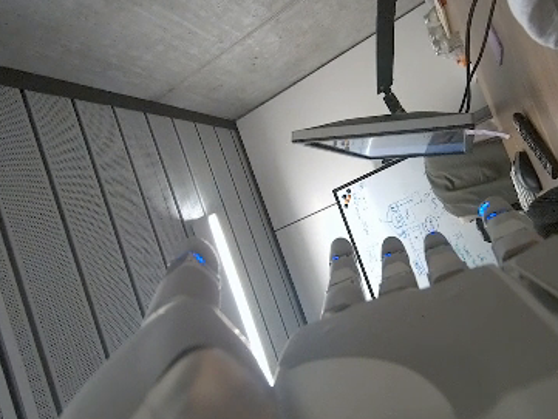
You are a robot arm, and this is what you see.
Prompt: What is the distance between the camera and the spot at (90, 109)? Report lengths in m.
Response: 1.81 m

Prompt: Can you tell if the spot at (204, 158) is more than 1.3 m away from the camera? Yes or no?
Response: yes

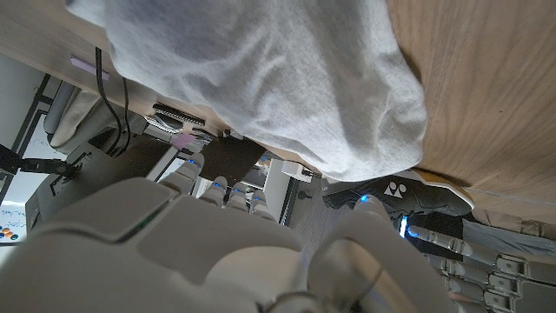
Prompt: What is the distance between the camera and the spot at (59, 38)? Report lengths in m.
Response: 0.38 m

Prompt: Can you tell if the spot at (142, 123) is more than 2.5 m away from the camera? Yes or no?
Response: no

